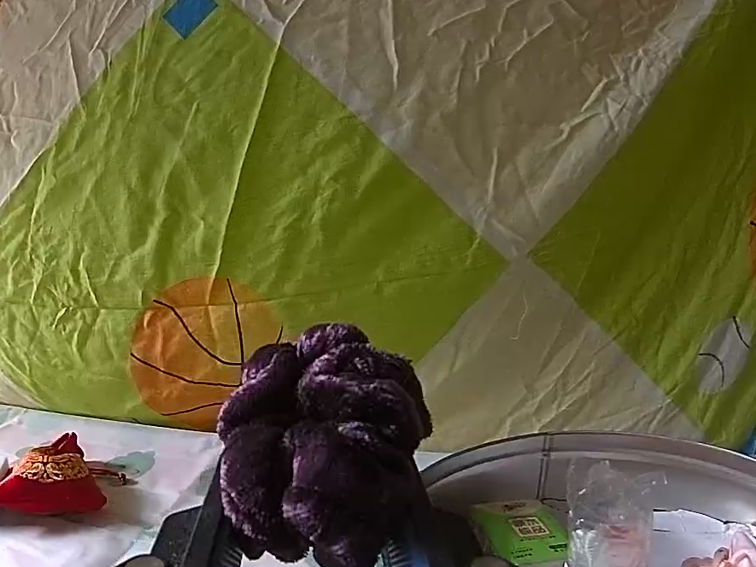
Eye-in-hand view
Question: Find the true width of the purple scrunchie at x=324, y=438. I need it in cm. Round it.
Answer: A gripper closing on the purple scrunchie at x=324, y=438 needs an opening of about 4 cm.

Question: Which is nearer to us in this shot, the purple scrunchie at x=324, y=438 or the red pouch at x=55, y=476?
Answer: When the purple scrunchie at x=324, y=438 and the red pouch at x=55, y=476 are compared by distance to the camera, the closer is the purple scrunchie.

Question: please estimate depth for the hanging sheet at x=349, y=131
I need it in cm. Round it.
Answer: The camera sees the hanging sheet at x=349, y=131 at a depth of 37 cm.

